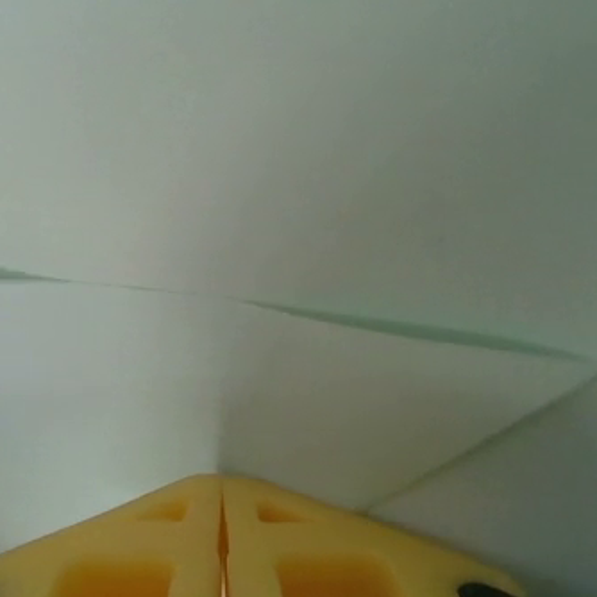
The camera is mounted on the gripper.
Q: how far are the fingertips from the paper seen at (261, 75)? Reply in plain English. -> The distance from the fingertips to the paper seen at (261, 75) is 59 millimeters.
